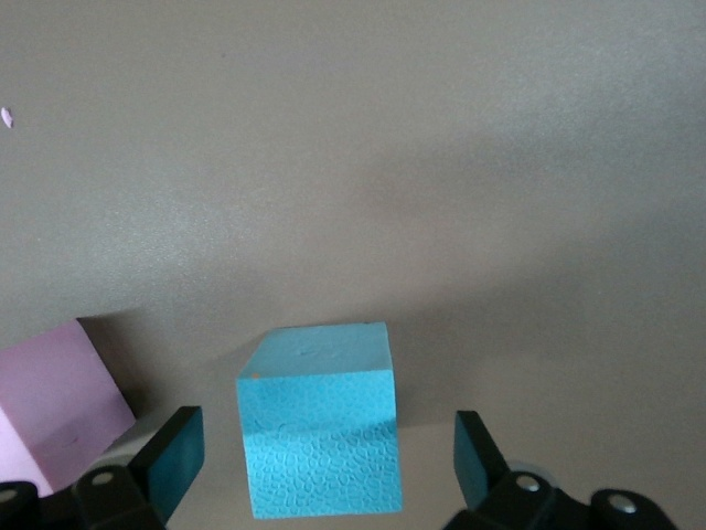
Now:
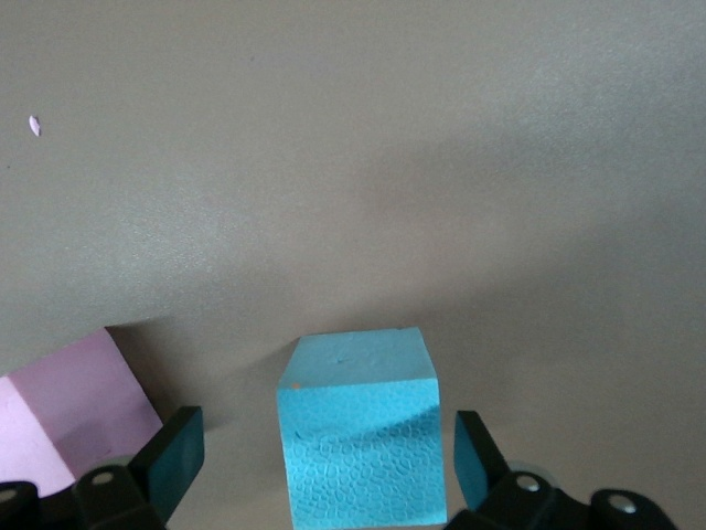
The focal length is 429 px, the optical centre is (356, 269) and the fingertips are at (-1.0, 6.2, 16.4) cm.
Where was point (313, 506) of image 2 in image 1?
[272, 494]
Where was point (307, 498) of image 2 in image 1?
[266, 486]
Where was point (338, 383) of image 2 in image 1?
[296, 373]
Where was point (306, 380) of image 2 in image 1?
[266, 370]
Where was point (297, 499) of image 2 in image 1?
[256, 487]
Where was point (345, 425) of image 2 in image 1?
[303, 414]
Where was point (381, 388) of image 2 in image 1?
[338, 378]
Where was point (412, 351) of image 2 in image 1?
[374, 344]
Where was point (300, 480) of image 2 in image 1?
[259, 469]
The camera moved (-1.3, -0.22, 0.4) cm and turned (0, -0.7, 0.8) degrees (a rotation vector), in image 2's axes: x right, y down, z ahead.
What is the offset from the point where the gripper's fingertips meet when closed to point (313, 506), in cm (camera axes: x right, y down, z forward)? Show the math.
Match in image 1: (272, 494)
Lens distortion: small
With the camera's turn undone = (272, 494) rotated by (0, 0.7, -0.8) degrees = (281, 495)
Parallax in x = 281 − 313 = -32 px
Pixels from centre = 281 − 356 = -75 px
Depth = (focal length × move right − pixels from centre × move ahead) ÷ parallax = (429 × (-1.3) − (-75) × 0.4) ÷ (-32) = (-557.7 − (-30)) ÷ (-32) = -527.7 ÷ (-32) = 16.5 cm
Right of the camera = (x − centre x) × depth ÷ focal length = (313 − 356) × 16.5 ÷ 429 = -1.7 cm
Down from the camera = (y − centre y) × depth ÷ focal length = (506 − 269) × 16.5 ÷ 429 = 9.1 cm
Offset = (right, down, depth) − fingertips = (-1.7, 9.1, 16.5) − (-1.0, 6.2, 16.4) = (-0.7, 2.9, 0.1) cm
Between the fingers? no
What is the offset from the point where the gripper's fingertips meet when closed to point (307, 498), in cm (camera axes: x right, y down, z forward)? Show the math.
Match in image 1: (266, 486)
Lens distortion: small
With the camera's turn undone = (266, 486) rotated by (0, 0.7, -0.8) degrees = (274, 487)
Parallax in x = 274 − 307 = -33 px
Pixels from centre = 274 − 356 = -82 px
Depth = (focal length × move right − pixels from centre × move ahead) ÷ parallax = (429 × (-1.3) − (-82) × 0.4) ÷ (-33) = (-557.7 − (-32.8)) ÷ (-33) = -524.9 ÷ (-33) = 15.9 cm
Right of the camera = (x − centre x) × depth ÷ focal length = (307 − 356) × 15.9 ÷ 429 = -1.8 cm
Down from the camera = (y − centre y) × depth ÷ focal length = (498 − 269) × 15.9 ÷ 429 = 8.5 cm
Offset = (right, down, depth) − fingertips = (-1.8, 8.5, 15.9) − (-1.0, 6.2, 16.4) = (-0.8, 2.3, -0.5) cm
Between the fingers? no
